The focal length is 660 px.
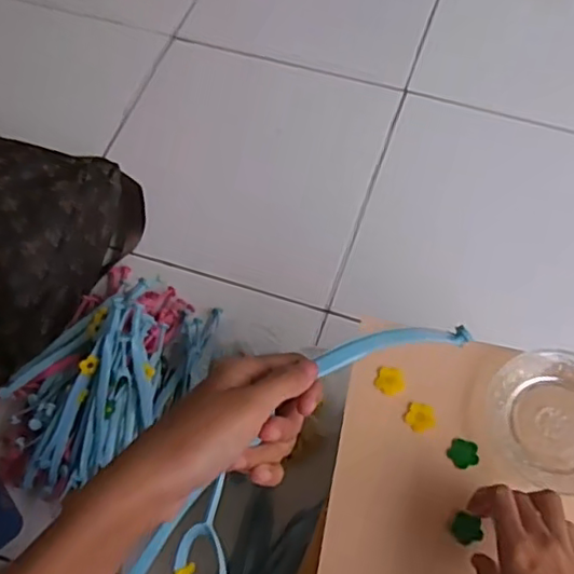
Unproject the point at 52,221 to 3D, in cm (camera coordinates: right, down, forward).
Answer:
(-26.7, -7.4, 75.4)

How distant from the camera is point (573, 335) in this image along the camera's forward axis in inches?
34.45

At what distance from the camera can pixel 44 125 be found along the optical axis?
1290mm

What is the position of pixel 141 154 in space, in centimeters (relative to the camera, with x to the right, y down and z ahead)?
(-21.7, -19.8, 98.6)

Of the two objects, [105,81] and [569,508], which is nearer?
[569,508]

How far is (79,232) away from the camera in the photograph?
2.552 feet

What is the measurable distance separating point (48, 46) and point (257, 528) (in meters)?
0.996

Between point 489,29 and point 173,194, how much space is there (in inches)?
22.03

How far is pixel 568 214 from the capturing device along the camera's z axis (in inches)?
35.85

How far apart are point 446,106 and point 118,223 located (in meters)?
0.505

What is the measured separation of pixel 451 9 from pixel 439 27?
0.044m

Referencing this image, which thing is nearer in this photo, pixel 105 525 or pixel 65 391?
pixel 105 525

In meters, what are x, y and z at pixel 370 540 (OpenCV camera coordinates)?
(0.064, 0.192, 0.502)

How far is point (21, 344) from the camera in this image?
0.770m

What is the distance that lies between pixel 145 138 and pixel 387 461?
2.150ft

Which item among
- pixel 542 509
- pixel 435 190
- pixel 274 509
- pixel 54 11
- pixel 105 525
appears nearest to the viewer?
pixel 105 525

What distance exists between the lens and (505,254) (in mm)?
939

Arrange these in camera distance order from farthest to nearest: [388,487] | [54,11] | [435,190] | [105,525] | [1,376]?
[54,11]
[435,190]
[1,376]
[388,487]
[105,525]

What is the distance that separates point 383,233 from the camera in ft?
3.129

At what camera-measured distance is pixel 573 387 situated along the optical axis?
1.763ft

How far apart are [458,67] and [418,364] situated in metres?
0.626

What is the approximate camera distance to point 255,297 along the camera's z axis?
0.850 meters

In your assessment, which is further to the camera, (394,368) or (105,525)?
(394,368)
